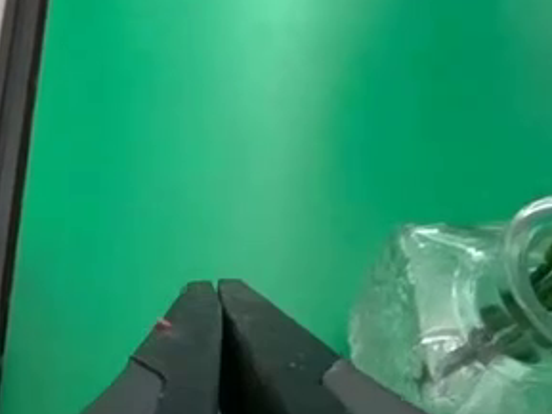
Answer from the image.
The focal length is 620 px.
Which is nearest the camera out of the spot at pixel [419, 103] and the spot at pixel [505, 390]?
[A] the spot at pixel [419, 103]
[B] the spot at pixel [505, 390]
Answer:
[B] the spot at pixel [505, 390]
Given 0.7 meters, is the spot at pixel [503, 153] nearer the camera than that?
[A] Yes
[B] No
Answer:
[A] Yes
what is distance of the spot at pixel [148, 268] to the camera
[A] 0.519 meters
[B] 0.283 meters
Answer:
[B] 0.283 meters
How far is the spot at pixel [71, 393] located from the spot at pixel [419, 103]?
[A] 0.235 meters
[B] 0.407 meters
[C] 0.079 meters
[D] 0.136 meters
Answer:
[A] 0.235 meters
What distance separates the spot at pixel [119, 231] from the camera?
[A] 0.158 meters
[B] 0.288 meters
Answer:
[B] 0.288 meters
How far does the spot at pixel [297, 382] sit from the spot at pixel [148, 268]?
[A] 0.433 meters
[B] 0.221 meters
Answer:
[B] 0.221 meters
